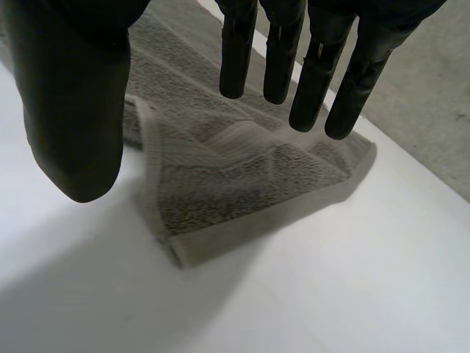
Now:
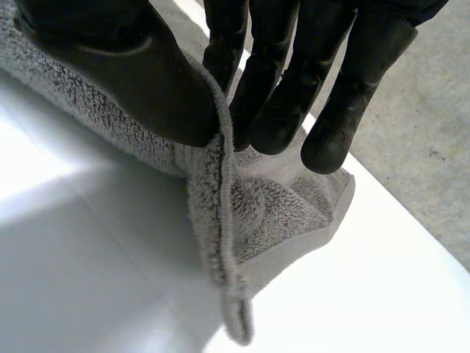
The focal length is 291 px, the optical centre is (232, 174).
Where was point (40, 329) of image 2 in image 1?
[133, 239]
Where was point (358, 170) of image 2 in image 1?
[383, 141]
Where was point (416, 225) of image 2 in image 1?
[446, 189]
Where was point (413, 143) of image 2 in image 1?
[437, 109]
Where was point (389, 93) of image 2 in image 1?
[409, 62]
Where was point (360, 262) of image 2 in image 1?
[381, 215]
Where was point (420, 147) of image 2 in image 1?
[445, 112]
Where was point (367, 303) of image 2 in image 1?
[387, 247]
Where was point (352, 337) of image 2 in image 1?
[370, 270]
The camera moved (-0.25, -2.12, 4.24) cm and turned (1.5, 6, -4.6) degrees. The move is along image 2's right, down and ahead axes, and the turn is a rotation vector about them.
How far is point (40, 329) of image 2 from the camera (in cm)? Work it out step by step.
Same point in image 1: (133, 239)
Lens distortion: small
Corrected for the turn = (133, 239) rotated by (-1.5, -6, 4.6) degrees = (91, 240)
Disparity in y = 240 - 329 = -89 px
Pixels from centre = 240 - 174 = 66 px
Depth = (focal length * move down - pixels from centre * move ahead) / disparity = (291 * (-2.12) - 66 * 4.24) / (-89) = (-616.92 - 279.84) / (-89) = -896.76 / (-89) = 10.1 cm
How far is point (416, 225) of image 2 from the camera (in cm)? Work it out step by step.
Same point in image 1: (446, 189)
Lens distortion: small
Corrected for the turn = (446, 189) rotated by (-1.5, -6, 4.6) degrees = (401, 210)
Disparity in x = 401 - 416 = -15 px
Pixels from centre = 401 - 232 = 169 px
Depth = (focal length * move right - pixels from centre * move ahead) / disparity = (291 * (-0.25) - 169 * 4.24) / (-15) = (-72.75 - 716.56) / (-15) = -789.31 / (-15) = 52.6 cm
